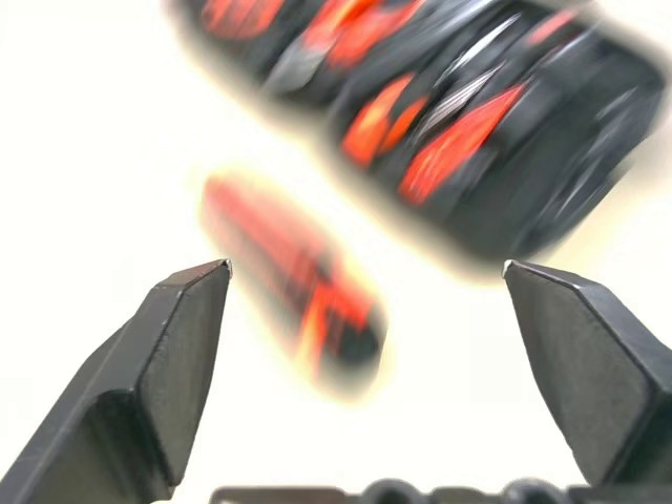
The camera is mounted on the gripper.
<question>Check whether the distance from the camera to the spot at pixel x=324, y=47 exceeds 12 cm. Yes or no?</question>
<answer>yes</answer>
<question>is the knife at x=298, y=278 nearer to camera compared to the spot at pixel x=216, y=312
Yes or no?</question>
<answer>no</answer>
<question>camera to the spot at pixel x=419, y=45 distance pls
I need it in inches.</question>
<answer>10.0 in</answer>
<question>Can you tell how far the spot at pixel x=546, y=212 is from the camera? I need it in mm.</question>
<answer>208 mm</answer>
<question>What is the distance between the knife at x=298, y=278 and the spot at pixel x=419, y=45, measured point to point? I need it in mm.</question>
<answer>172 mm</answer>
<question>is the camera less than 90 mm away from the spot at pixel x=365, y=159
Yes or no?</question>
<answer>no</answer>
